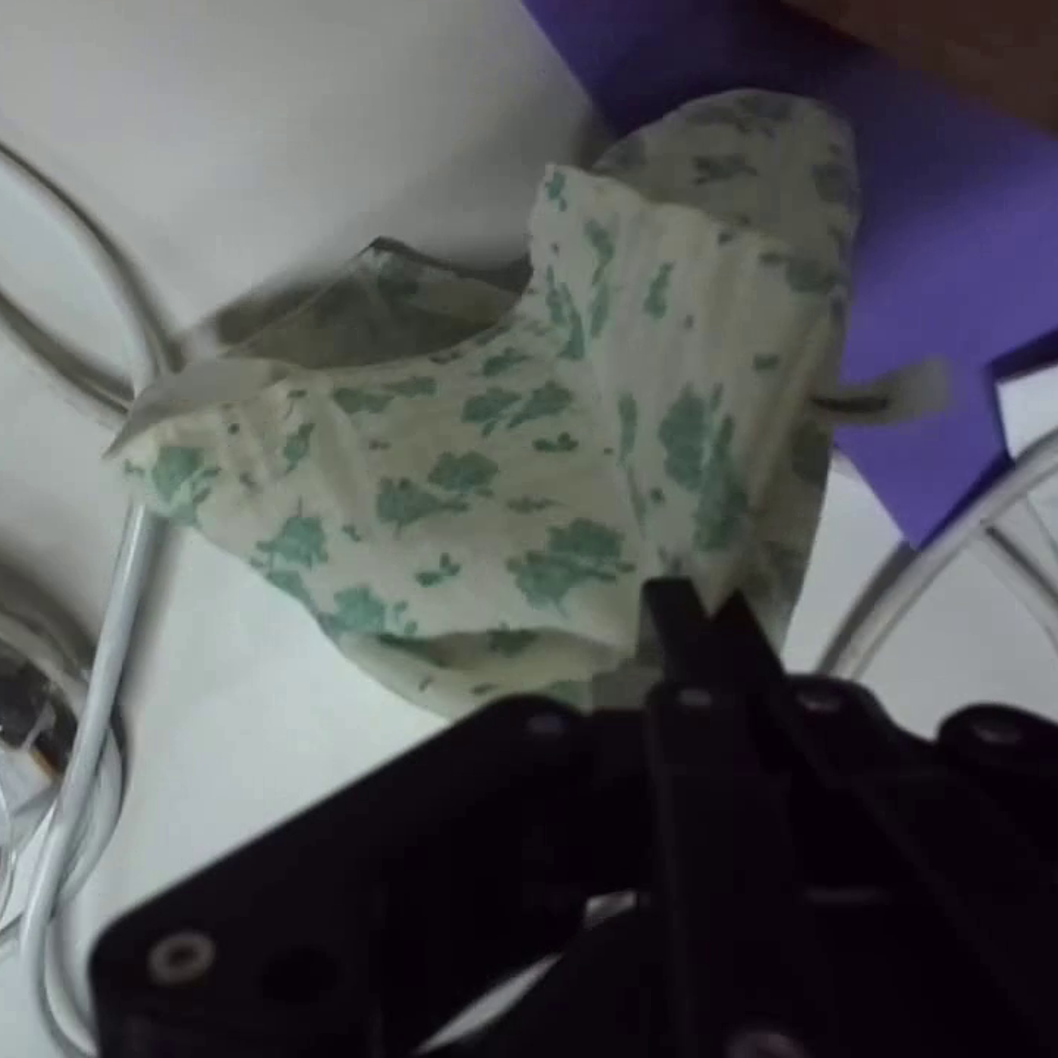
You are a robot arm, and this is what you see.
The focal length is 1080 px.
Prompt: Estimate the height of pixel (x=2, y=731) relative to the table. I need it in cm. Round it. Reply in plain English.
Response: Its height is 4 centimetres.

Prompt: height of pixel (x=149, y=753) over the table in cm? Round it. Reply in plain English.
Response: Its height is 0 centimetres.

